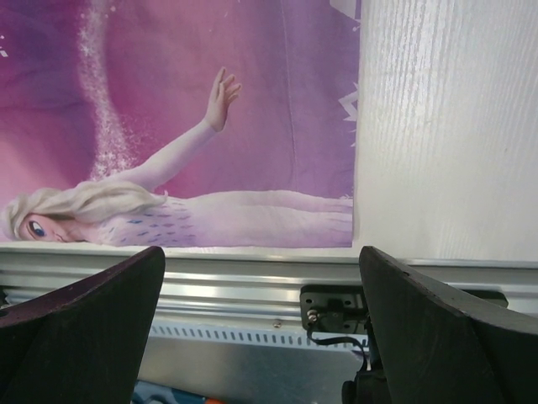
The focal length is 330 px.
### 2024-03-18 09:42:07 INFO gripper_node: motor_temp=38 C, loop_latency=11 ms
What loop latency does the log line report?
11 ms

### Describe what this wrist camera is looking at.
A purple and pink printed sheet showing a cartoon woman with long pale hair and an outstretched arm lies on a whitish surface. Below it, a silvery metal rail runs across the view with a black fitting attached. Two dark gripper fingers reach in from the bottom corners.

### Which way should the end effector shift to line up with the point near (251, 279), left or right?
left

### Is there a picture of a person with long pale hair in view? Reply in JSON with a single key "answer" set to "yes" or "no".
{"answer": "yes"}

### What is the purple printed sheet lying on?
a whitish surface

